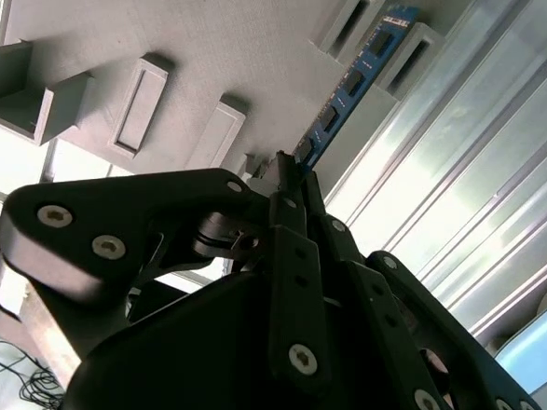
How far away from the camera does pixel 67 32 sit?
0.640 ft

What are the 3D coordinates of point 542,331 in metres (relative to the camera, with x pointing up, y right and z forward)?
(-0.092, 0.196, 0.271)

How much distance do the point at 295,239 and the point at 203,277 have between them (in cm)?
20.7

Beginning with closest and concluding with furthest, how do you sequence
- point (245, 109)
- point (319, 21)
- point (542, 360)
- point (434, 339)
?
point (434, 339) → point (319, 21) → point (245, 109) → point (542, 360)

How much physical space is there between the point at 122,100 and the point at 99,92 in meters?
0.021

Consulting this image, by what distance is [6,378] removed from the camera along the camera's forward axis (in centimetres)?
149.3

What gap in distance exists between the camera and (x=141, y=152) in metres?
0.231

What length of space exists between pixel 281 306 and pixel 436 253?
23.5cm

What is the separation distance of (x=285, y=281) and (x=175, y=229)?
37 millimetres

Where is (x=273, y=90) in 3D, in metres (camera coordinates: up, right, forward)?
(0.065, 0.000, 0.212)

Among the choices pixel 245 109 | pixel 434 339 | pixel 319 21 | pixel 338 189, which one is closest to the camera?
pixel 434 339

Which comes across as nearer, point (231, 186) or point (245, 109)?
point (231, 186)

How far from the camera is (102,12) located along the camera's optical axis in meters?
0.190

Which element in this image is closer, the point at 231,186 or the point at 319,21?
the point at 231,186

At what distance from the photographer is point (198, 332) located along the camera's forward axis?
0.069 m

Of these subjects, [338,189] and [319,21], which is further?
[338,189]

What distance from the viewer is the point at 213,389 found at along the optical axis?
0.200 ft

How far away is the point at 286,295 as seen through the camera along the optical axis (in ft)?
0.259

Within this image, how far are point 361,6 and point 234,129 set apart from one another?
0.294ft

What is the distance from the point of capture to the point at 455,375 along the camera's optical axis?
9.5 cm

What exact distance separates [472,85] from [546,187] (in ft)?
0.313

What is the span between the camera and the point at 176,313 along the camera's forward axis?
7.1 centimetres

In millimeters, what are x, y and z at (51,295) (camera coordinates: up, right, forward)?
(-18, -43, 70)
